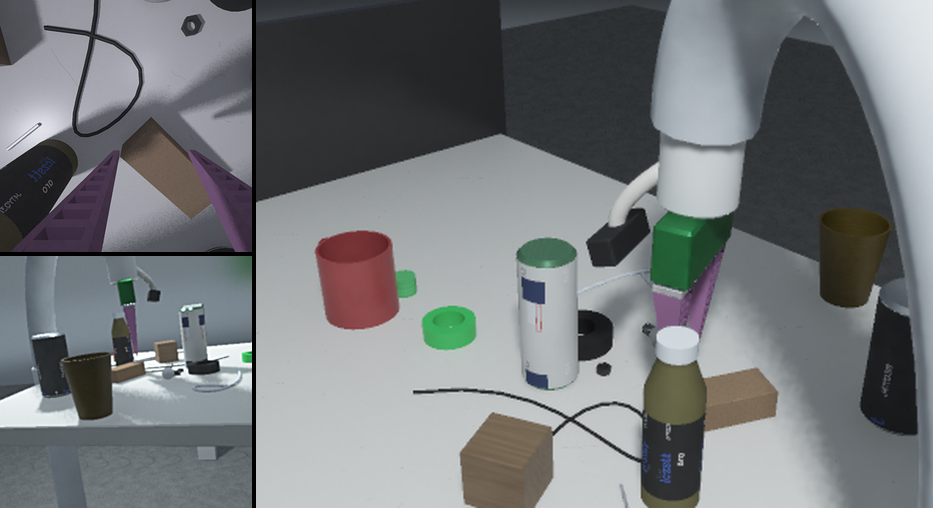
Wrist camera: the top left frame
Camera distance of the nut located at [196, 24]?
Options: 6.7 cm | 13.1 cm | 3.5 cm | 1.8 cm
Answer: 13.1 cm
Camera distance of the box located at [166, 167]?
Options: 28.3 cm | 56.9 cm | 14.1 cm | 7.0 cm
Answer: 14.1 cm
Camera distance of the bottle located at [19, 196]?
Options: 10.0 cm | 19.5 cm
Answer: 10.0 cm
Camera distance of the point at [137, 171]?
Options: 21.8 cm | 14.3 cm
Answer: 14.3 cm
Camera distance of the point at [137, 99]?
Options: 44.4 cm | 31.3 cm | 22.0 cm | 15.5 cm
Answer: 15.5 cm
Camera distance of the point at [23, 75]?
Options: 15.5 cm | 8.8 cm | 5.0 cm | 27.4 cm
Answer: 15.5 cm
